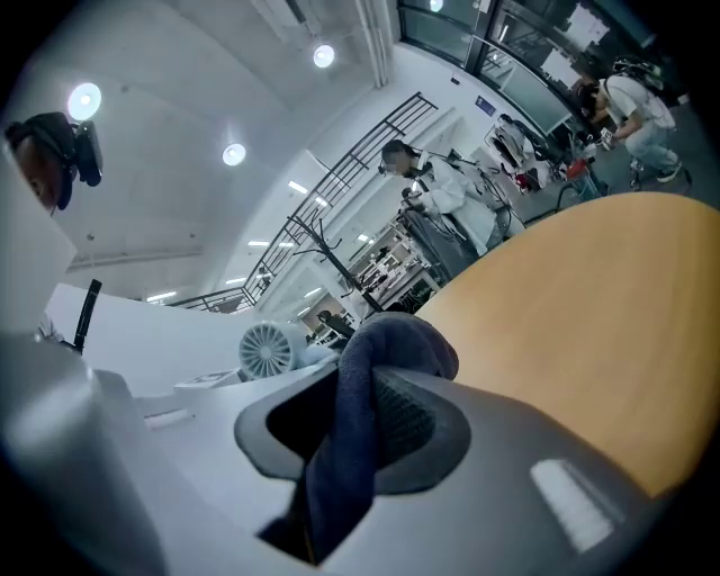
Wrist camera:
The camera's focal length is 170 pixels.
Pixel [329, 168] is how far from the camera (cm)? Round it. about 374 centimetres
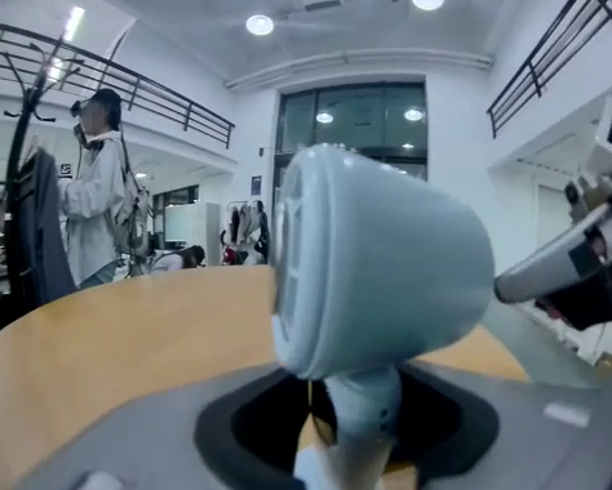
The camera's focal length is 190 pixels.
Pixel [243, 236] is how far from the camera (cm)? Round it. about 399 centimetres
